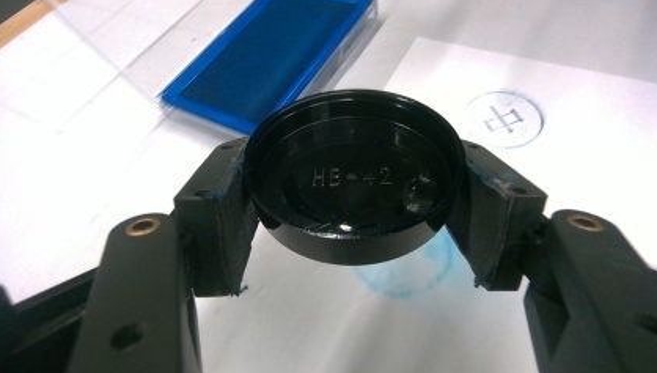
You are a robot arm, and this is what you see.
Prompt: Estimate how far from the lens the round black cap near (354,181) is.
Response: 0.099 meters

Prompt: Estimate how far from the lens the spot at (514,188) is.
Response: 0.074 meters

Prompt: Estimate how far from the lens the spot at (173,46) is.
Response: 0.267 meters

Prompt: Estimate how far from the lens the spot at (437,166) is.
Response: 0.098 meters

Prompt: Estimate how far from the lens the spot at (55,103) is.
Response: 0.253 meters

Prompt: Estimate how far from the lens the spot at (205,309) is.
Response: 0.153 meters

